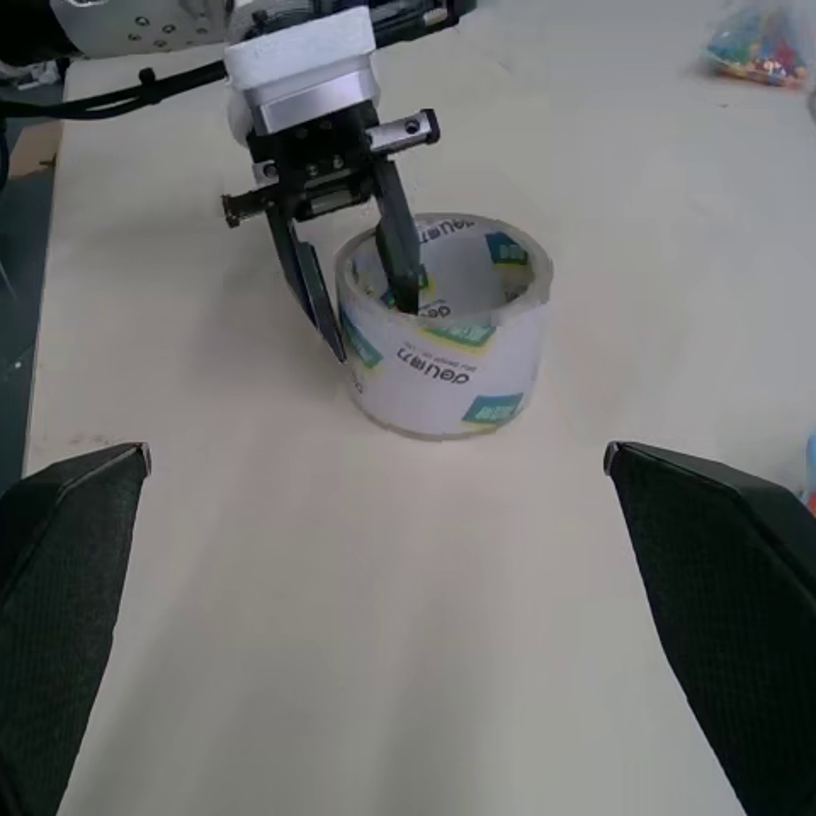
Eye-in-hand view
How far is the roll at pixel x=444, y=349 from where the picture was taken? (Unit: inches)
Around 9.7 in
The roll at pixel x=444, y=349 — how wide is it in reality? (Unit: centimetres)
Around 7.8 cm
